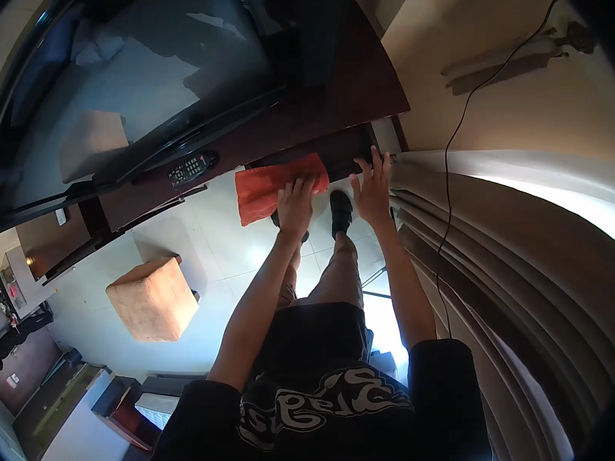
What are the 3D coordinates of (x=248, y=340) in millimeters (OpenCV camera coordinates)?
(-91, 174, 336)

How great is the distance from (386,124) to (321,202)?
0.543m

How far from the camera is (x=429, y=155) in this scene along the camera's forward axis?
2.776 ft

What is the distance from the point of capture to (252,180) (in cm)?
57.6

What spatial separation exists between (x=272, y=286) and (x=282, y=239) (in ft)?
0.404

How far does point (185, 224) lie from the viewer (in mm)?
1347

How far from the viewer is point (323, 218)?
4.202ft

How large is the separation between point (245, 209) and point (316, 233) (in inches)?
29.52

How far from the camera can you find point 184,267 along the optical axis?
1.435 meters

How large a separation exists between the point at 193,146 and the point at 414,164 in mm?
888

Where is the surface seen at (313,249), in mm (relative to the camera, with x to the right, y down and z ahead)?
(34, 108, 1329)

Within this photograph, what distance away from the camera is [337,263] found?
2.498 ft

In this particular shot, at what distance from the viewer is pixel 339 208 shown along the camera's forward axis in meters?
1.242

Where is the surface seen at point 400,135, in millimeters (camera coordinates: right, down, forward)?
(496, -500, 1111)

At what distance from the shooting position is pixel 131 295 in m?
0.977

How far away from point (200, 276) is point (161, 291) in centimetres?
37.6

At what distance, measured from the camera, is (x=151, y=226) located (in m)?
1.385
